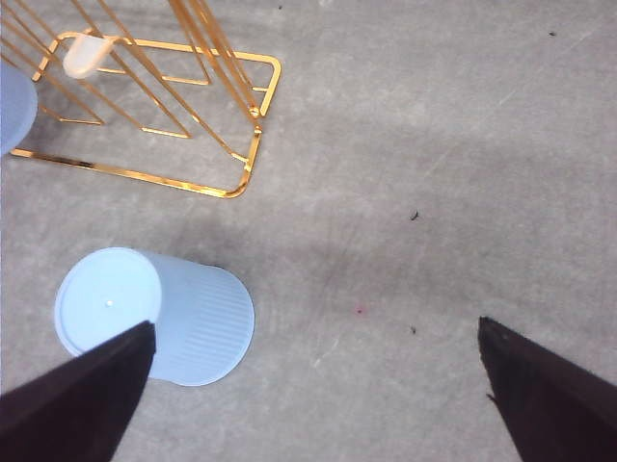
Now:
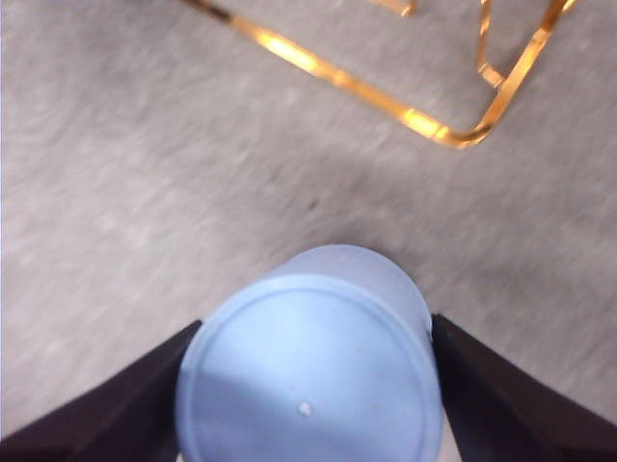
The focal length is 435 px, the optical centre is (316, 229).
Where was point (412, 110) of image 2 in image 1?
[204, 186]
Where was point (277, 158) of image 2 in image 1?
[132, 234]
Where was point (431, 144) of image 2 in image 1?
[219, 200]
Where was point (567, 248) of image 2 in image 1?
[301, 232]
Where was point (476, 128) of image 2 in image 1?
[239, 185]
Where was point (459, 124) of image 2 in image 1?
[230, 186]
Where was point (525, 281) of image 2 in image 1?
[285, 256]
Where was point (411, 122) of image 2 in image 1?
[205, 192]
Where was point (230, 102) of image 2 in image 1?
[99, 211]
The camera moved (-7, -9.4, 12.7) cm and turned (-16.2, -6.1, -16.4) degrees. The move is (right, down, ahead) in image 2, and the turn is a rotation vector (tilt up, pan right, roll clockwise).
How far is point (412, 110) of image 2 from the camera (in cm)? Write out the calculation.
Match in image 1: (204, 186)
Lens distortion: small
With the camera's turn undone = (204, 186) rotated by (16.2, 6.1, 16.4) degrees = (281, 32)
Disparity in x = 281 - 412 = -131 px
Pixels from centre = 281 - 316 = -35 px
Depth = (focal length × move right - pixels from centre × move ahead) / disparity = (435 × (-7) - (-35) × 12.7) / (-131) = (-3045 - (-444.5)) / (-131) = -2600.5 / (-131) = 19.9 cm
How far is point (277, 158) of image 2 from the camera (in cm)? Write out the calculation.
Match in image 1: (132, 234)
Lens distortion: small
With the camera's turn undone = (132, 234) rotated by (16.2, 6.1, 16.4) degrees = (200, 64)
Disparity in y = 64 - 158 = -94 px
Pixels from centre = 64 - 229 = -165 px
Depth = (focal length × move down - pixels from centre × move ahead) / disparity = (435 × (-9.4) - (-165) × 12.7) / (-94) = (-4089 - (-2095.5)) / (-94) = -1993.5 / (-94) = 21.2 cm
